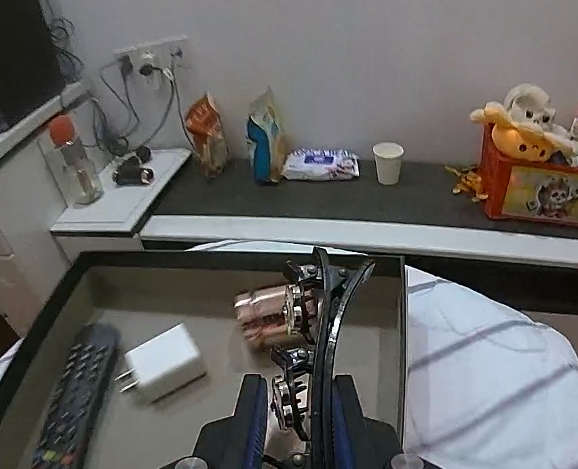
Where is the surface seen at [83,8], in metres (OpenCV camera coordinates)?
(-0.609, -0.698, 1.015)

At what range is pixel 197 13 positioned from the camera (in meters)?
0.990

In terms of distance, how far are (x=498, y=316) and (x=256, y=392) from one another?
0.872 ft

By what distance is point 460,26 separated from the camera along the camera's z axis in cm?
86.4

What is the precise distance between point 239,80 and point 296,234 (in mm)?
482

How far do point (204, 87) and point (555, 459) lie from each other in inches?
45.49

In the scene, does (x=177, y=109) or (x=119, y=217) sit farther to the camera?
(x=177, y=109)

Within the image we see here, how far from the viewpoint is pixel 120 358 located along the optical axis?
0.314 meters

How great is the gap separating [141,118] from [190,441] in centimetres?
115.4

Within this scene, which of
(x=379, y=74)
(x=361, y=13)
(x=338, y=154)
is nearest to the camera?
(x=361, y=13)

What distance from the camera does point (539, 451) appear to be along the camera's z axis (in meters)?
0.209

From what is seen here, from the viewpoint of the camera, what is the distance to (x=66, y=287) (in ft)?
1.074

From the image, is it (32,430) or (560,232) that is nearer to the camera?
(32,430)

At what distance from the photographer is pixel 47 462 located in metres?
0.230

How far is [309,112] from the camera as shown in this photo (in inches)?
43.66

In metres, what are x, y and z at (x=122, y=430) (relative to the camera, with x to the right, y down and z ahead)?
(-0.122, 0.139, 0.262)

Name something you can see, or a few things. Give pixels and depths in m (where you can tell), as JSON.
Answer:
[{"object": "small white power adapter", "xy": [164, 371], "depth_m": 0.275}, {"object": "black hair clip", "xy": [326, 369]}, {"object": "dark remote control", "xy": [72, 406], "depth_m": 0.265}]

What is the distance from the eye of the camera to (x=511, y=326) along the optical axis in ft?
0.962
